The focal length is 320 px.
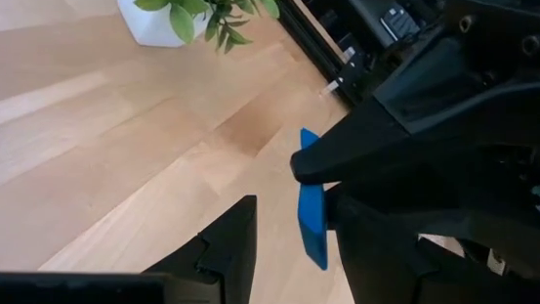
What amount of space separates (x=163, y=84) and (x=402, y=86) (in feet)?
0.77

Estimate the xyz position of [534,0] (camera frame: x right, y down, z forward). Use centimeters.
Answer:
(7.2, -4.1, 8.8)

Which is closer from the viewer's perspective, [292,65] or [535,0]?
[535,0]

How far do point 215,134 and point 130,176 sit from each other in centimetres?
10.0

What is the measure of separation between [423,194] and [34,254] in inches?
7.58

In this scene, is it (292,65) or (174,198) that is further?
(292,65)

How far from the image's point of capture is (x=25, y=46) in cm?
21.5

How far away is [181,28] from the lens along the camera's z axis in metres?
0.22

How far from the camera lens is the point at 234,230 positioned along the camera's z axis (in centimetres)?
7.5

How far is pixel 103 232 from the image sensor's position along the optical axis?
7.60 inches

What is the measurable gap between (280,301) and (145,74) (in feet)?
0.75

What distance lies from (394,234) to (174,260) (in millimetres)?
50

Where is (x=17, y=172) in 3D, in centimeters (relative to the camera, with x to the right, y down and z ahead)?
(-14.6, 1.2, 17.6)

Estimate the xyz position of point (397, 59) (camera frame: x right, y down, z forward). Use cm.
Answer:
(19.8, -14.4, 49.6)

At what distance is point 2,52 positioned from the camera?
0.663 feet

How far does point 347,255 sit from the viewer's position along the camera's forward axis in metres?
0.08

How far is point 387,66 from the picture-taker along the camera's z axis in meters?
0.52

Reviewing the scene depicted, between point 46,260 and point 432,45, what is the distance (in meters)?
0.21

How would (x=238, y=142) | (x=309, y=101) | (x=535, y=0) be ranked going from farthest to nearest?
(x=309, y=101)
(x=238, y=142)
(x=535, y=0)

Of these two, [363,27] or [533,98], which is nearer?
[533,98]

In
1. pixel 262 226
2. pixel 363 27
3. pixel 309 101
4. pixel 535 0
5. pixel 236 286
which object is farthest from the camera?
pixel 363 27

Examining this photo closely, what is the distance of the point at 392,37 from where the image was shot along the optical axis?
77.1cm

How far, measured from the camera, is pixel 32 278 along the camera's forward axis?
0.03m
